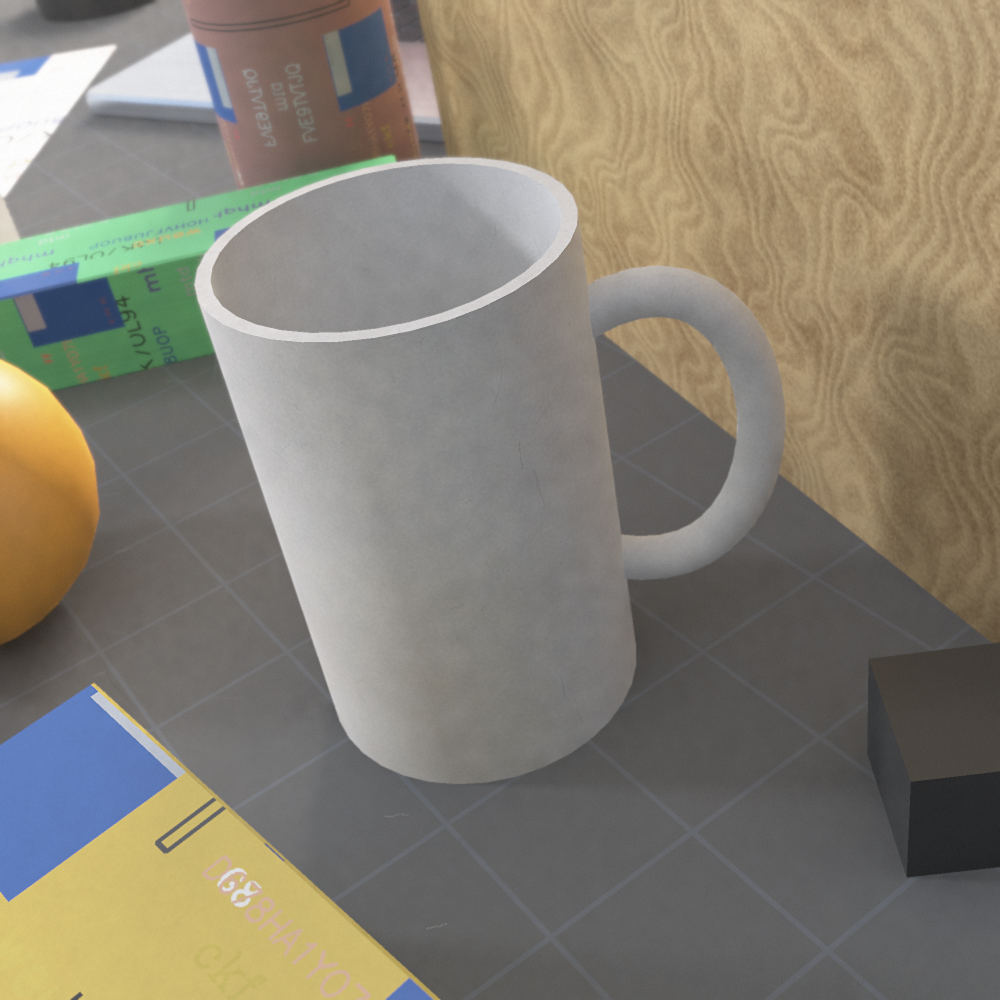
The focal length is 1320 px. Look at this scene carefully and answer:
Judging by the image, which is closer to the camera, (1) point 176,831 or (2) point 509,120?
(1) point 176,831

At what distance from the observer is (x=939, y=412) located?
27.7 centimetres

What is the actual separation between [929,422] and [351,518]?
127 mm

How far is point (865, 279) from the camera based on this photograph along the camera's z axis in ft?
0.93

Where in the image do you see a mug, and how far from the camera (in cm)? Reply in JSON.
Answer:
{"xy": [462, 451], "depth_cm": 23.3}

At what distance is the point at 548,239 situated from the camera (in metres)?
0.26

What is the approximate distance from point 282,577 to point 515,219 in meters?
0.13

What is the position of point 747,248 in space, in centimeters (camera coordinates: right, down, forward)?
(6.1, -6.2, 32.2)

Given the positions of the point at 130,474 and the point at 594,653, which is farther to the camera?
the point at 130,474

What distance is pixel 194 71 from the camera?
67.1cm

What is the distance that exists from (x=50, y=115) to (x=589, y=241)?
405 millimetres

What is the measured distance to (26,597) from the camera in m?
0.32

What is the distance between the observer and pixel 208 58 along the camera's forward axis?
0.48 metres

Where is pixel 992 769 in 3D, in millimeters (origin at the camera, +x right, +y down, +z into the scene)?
(87, 47, 231)

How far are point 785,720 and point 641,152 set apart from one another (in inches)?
6.23

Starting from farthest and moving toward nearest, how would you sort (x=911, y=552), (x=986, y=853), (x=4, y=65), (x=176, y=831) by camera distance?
(x=4, y=65), (x=911, y=552), (x=986, y=853), (x=176, y=831)

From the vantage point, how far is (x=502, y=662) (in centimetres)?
26.4

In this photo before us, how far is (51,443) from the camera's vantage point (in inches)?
12.68
